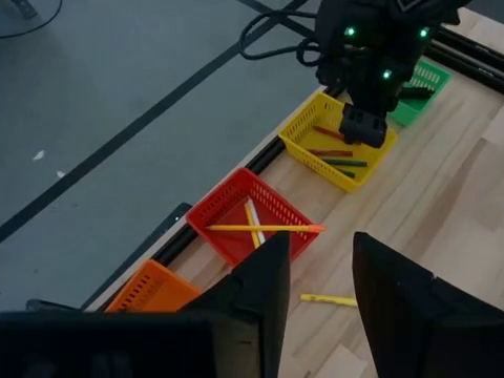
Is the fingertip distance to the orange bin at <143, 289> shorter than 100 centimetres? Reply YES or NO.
YES
